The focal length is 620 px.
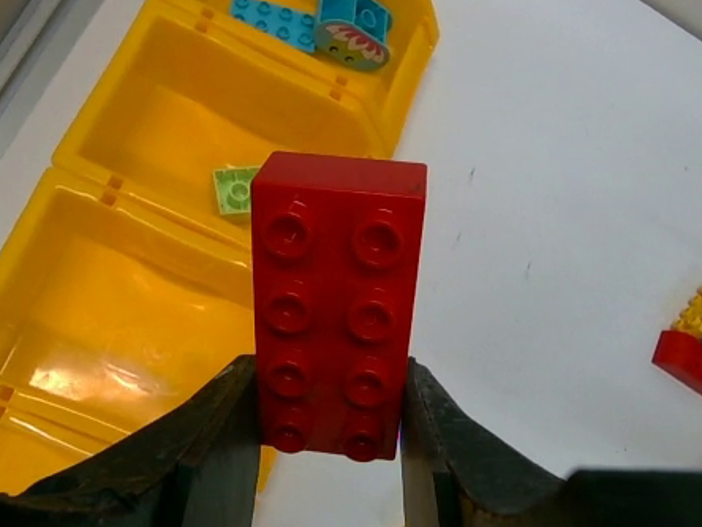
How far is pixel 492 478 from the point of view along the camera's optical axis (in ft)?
0.250

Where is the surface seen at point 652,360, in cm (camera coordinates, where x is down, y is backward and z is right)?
(8.0, -50.8, 25.1)

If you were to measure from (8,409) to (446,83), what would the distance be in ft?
1.297

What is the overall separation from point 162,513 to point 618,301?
1.666 feet

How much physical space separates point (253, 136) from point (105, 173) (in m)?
0.135

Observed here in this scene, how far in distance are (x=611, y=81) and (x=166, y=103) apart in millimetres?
394

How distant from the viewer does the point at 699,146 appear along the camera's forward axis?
23.18 inches

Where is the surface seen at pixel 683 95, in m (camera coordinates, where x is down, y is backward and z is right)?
(-0.160, -0.599, 0.319)

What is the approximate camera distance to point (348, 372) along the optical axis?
126 mm

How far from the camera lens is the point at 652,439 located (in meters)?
0.489

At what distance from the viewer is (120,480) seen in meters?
0.075

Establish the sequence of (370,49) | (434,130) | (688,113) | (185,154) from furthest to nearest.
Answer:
(688,113) > (434,130) > (370,49) > (185,154)

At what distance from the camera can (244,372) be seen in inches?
5.13

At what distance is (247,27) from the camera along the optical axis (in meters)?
0.385

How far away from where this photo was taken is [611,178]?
1.789 feet

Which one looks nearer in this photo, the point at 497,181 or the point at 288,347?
the point at 288,347

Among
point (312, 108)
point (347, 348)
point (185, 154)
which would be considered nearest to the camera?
point (347, 348)

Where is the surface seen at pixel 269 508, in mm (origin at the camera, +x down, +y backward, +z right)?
(157, -389, -52)

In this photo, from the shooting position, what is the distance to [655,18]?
61.4 cm

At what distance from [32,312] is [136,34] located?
17.4cm

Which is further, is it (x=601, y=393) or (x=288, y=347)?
(x=601, y=393)

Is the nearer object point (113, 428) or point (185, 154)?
point (113, 428)

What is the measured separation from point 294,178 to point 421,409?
0.154 ft
